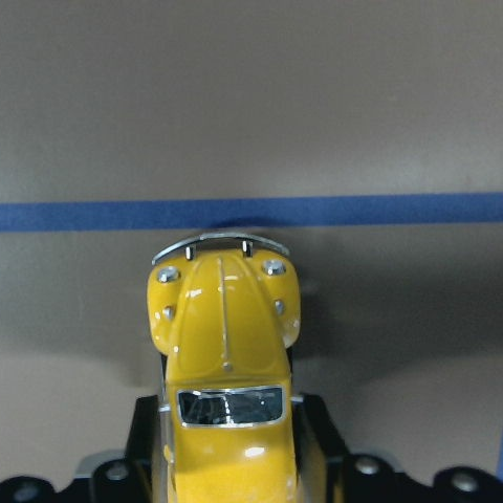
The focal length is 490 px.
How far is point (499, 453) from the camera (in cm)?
18.3
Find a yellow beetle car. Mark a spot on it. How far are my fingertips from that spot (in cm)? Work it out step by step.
Where the fingertips would meet: at (225, 427), depth ≈ 16.0 cm
Yellow beetle car: at (223, 290), depth ≈ 14.1 cm
Forward = object depth - fingertip depth = 14.1 - 16.0 = -1.9 cm
Right of the fingertips ≈ -0.2 cm
Down from the fingertips ≈ -4.7 cm
Total distance = √(forward² + right² + down²) = √((-1.9)² + (-0.2)² + (-4.7)²) = 5.1 cm
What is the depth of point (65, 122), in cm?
16.0
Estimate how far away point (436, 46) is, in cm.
15.0
